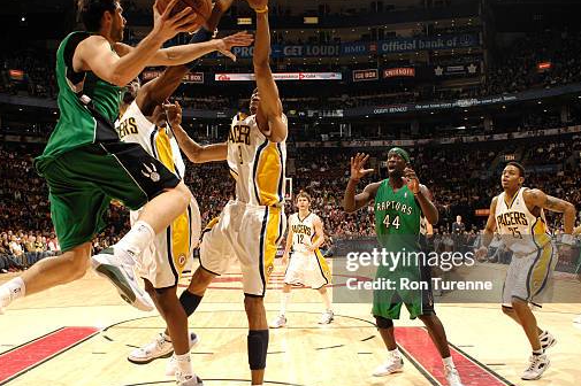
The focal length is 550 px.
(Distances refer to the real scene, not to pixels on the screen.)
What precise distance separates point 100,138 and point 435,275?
477 inches

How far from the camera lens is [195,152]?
196 inches

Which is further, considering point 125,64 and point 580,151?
point 580,151

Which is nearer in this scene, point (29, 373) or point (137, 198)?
point (137, 198)

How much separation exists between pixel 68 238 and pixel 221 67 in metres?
38.0

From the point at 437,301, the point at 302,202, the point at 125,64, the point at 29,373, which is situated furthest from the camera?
the point at 437,301

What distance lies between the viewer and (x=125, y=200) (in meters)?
3.02

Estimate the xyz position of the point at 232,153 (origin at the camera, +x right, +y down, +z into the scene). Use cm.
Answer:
(-48, -33, 453)

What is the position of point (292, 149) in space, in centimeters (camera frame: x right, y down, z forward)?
(15, -296, 3756)

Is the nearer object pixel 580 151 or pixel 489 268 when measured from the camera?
pixel 489 268

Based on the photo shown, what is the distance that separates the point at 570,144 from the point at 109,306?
102ft

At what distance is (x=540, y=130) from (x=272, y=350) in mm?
32218

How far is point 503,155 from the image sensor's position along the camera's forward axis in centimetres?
3641

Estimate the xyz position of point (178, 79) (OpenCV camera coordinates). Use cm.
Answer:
(-86, -88, 420)

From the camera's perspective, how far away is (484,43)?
38364 millimetres

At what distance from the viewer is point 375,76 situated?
38485 mm

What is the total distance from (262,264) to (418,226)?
6.57 ft

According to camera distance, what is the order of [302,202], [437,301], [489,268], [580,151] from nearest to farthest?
[302,202] < [437,301] < [489,268] < [580,151]

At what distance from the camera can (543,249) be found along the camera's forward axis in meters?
5.86

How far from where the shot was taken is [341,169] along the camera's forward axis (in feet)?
123

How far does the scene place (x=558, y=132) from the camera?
33484 mm

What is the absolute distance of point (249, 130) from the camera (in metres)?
4.40

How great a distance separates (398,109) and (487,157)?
660cm
